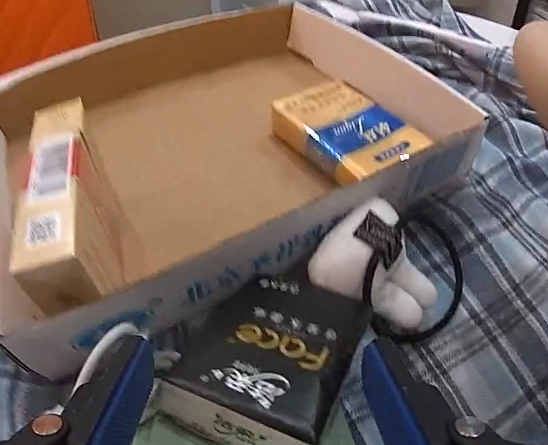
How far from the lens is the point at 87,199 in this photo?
13.4cm

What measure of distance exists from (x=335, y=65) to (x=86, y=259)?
22.5 centimetres

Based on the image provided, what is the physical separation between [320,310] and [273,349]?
24 millimetres

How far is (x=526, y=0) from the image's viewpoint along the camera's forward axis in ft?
4.749

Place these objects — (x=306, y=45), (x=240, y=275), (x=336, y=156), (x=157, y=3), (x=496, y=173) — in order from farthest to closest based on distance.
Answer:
(x=157, y=3) > (x=306, y=45) > (x=496, y=173) > (x=336, y=156) > (x=240, y=275)

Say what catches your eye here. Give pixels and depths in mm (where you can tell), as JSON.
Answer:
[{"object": "black tissue pack", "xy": [276, 367], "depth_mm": 106}, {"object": "carton", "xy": [60, 199], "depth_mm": 119}, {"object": "black hair tie", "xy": [430, 286]}, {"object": "yellow-and-blue packet", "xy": [349, 132], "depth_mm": 208}, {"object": "white soft toy", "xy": [341, 255], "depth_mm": 144}]

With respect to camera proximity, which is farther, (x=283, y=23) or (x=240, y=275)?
(x=283, y=23)

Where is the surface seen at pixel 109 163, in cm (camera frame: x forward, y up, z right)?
(21.4, 3.3, -9.1)

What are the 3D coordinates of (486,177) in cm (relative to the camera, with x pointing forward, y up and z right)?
(21.9, 2.7, 12.5)

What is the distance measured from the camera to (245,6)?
1304 mm

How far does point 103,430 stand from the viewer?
6.9cm

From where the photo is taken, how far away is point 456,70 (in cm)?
29.1

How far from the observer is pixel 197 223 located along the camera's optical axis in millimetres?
189

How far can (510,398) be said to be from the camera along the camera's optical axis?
0.440 ft

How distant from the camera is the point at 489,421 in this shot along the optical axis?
0.128 metres

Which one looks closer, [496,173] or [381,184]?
[381,184]

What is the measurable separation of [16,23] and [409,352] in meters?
0.551

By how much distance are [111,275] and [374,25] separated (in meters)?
0.306
